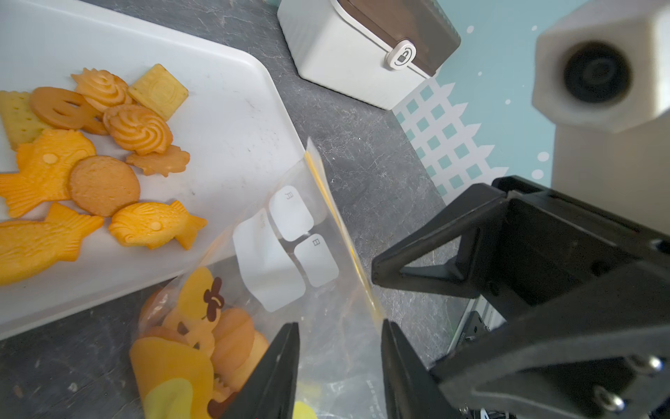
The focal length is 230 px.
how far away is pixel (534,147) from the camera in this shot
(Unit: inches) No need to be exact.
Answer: The camera is 21 in from pixel (534,147).
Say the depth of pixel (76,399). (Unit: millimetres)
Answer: Close to 137 mm.
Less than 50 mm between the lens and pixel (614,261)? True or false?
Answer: false
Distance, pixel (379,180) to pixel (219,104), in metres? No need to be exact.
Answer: Somewhere around 0.30 m.
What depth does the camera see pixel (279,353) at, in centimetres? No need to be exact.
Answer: Pixel (279,353) sits about 7 cm away.
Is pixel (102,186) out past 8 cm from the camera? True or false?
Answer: true
